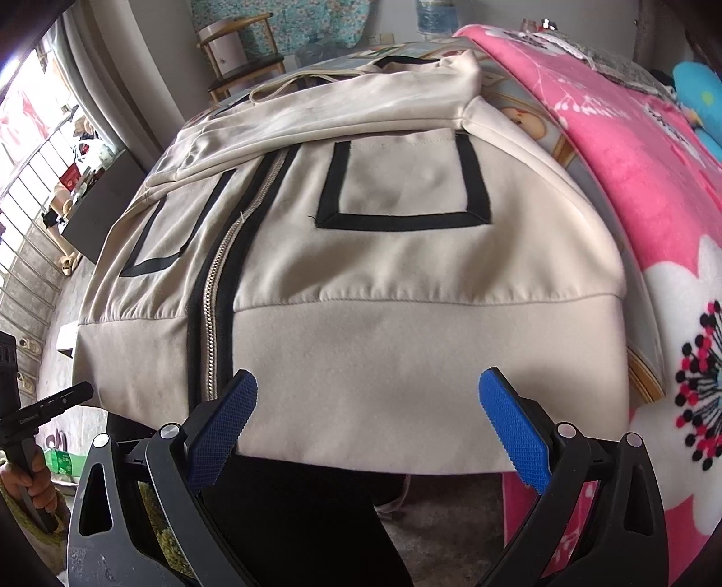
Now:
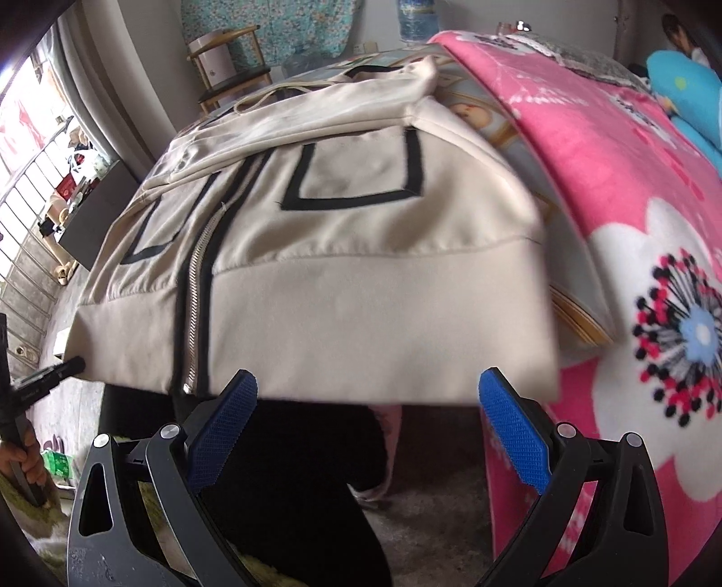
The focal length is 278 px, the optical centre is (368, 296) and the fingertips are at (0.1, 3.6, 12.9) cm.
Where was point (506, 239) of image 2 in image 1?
[593, 294]
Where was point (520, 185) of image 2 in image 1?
[597, 221]
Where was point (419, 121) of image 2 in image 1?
[472, 125]
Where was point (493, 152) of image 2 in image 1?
[564, 174]
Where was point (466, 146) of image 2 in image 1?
[531, 162]
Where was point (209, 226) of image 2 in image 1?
[225, 240]
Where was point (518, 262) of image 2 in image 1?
[604, 322]
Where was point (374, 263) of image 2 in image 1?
[446, 312]
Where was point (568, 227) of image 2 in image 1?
[633, 269]
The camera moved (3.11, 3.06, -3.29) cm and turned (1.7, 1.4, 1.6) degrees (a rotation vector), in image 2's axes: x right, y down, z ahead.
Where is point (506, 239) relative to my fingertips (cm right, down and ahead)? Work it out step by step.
Same point in image 1: (593, 294)
Lens distortion: too large to triangulate
Depth: about 14.9 cm
Right of the camera: about 8.3 cm
Down from the camera: about -3.4 cm
Offset = (right, down, depth) - fingertips = (8.3, -3.4, 14.9) - (0.1, 3.6, 12.9) = (8.2, -7.0, 2.0) cm
Between the fingers? no
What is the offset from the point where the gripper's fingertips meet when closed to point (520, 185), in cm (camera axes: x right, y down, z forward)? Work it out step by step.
Same point in image 1: (597, 221)
Lens distortion: too large to triangulate
Depth: about 15.8 cm
Right of the camera: about 10.4 cm
Down from the camera: about -7.6 cm
Offset = (right, down, depth) - fingertips = (10.4, -7.6, 15.8) - (0.1, 3.6, 12.9) = (10.3, -11.2, 2.9) cm
Between the fingers? no
